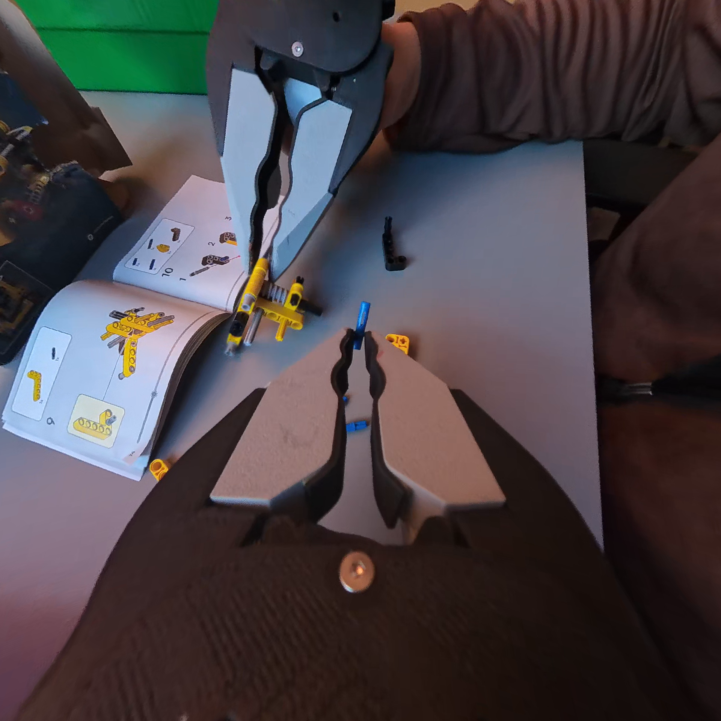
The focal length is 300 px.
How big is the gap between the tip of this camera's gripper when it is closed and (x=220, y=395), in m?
0.105

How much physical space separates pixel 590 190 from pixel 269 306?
0.358 meters

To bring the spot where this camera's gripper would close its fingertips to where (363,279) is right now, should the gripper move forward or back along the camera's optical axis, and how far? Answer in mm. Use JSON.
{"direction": "forward", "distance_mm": 75}

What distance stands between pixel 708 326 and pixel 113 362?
0.337 metres

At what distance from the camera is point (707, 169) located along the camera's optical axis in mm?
188

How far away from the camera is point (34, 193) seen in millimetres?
193

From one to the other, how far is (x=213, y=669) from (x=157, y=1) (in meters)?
0.435

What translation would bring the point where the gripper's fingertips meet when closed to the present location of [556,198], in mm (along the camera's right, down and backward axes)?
(167, -122, -104)

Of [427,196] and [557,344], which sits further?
[427,196]

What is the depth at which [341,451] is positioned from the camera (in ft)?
0.252

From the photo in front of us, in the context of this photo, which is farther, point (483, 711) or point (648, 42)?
point (648, 42)

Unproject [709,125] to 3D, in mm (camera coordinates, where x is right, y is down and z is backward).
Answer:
(290, -195, -251)

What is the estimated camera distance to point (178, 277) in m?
0.223

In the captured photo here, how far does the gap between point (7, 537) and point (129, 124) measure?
1.203 feet

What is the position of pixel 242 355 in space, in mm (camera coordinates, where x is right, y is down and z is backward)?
(-79, -3, -204)

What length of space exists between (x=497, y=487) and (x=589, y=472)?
0.149 m

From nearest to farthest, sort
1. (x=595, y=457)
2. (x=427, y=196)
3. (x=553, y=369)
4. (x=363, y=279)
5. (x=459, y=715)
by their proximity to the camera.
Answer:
1. (x=459, y=715)
2. (x=595, y=457)
3. (x=553, y=369)
4. (x=363, y=279)
5. (x=427, y=196)

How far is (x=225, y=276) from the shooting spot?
0.222m

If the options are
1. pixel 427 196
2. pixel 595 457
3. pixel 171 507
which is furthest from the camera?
pixel 427 196

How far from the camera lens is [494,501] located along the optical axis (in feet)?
0.211

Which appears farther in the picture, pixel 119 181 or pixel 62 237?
pixel 119 181

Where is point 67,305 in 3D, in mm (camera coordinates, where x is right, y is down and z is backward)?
(-185, -35, -191)

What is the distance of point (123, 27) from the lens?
0.275m

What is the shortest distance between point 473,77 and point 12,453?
0.402 metres

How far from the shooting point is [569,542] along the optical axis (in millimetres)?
58

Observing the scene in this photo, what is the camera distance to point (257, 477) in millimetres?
69

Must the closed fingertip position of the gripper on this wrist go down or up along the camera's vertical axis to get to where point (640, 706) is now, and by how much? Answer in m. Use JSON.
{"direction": "down", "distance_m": 0.059}
